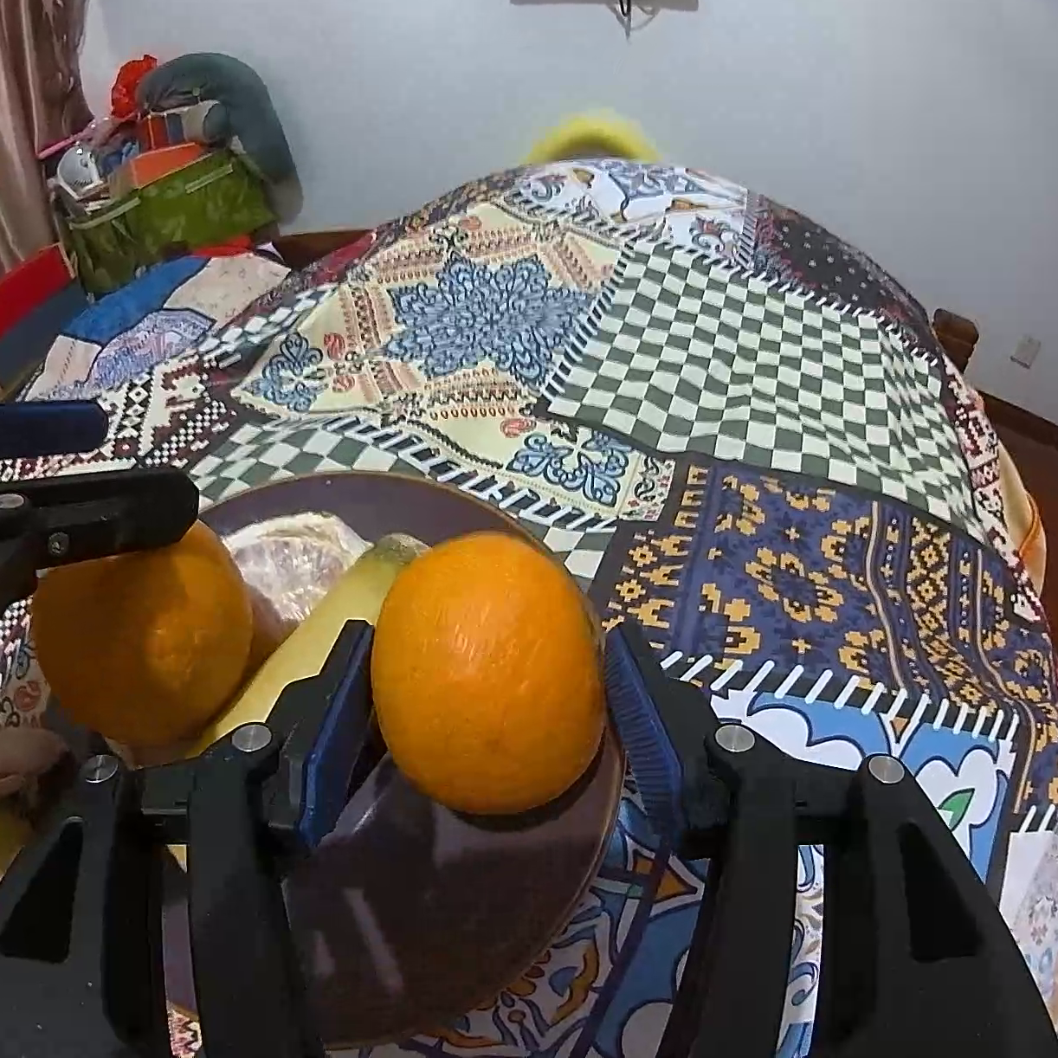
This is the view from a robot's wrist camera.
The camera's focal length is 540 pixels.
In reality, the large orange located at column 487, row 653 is 4.6 centimetres wide.
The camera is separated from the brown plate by 10.0 centimetres.
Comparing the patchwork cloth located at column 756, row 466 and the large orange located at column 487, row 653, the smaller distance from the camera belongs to the large orange.
